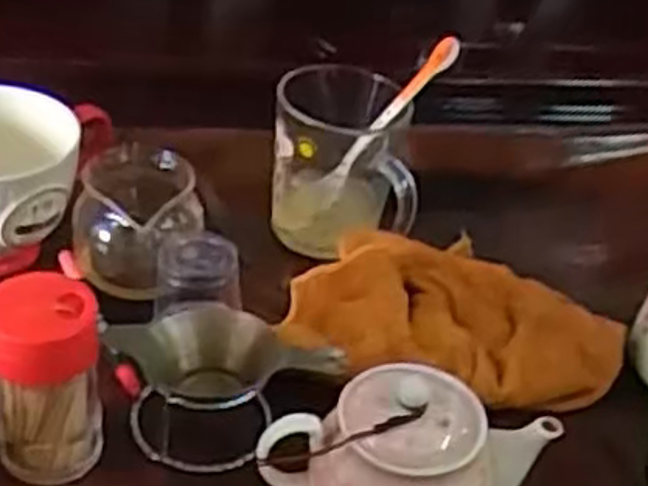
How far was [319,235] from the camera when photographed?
70.2 centimetres

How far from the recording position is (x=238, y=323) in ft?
1.752

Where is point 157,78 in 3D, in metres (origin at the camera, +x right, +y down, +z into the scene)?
(-0.209, -0.207, 1.306)

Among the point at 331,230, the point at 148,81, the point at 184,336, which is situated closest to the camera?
the point at 184,336

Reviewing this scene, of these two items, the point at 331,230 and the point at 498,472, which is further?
the point at 331,230

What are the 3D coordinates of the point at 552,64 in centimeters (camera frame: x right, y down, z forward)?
(35.7, -27.9, 163.4)

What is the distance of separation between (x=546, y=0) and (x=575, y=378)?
50.65 inches

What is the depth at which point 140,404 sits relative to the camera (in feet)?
1.791

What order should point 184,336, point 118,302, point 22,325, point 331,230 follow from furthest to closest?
1. point 331,230
2. point 118,302
3. point 184,336
4. point 22,325

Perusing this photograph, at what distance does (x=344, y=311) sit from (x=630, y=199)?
0.310 m

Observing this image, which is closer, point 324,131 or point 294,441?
point 294,441

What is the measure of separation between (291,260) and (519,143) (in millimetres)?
217

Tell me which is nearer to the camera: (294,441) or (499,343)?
(294,441)

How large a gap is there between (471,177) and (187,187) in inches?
10.78

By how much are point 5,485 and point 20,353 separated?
3.44 inches

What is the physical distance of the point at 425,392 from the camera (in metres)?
0.474

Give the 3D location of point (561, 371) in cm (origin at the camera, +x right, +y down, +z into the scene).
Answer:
(13.2, 7.2, 57.4)

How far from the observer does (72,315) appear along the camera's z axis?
1.524 feet

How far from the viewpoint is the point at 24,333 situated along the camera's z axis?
453 mm

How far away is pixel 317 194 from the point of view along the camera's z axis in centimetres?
68.8

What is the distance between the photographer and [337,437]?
1.521 ft

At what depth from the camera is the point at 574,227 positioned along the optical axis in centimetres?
77.5

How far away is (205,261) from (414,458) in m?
0.175
